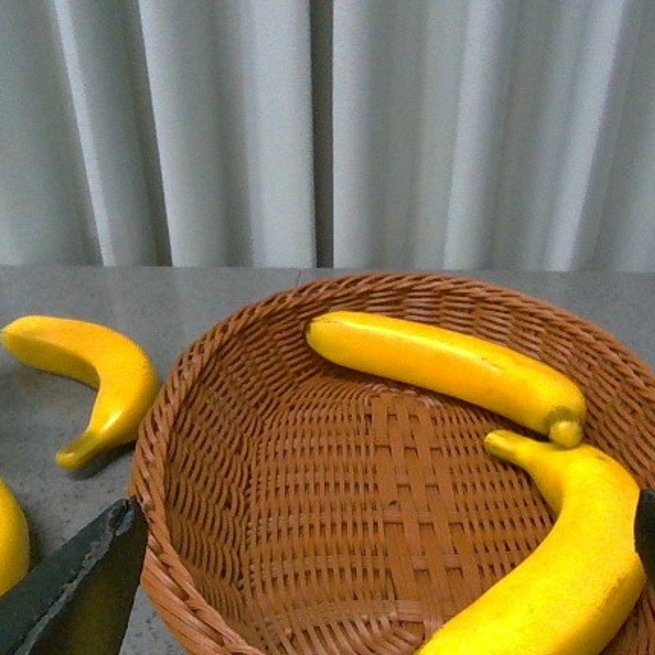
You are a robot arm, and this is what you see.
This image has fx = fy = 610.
Counting pixel columns from the left edge, does the small curved banana near (84, 351) come after the middle column?
=> no
If I exchange the positions of the small curved banana near (84, 351) and the yellow banana near (511, 651), which way does the yellow banana near (511, 651) travel in this photo, right or left?
=> left
Does the small curved banana near (84, 351) fail to be nearer the camera than the yellow banana near (511, 651)?
=> yes
Reading the picture upward from its lower edge, which comes last, the yellow banana near (511, 651) or the small curved banana near (84, 351)?
=> the small curved banana
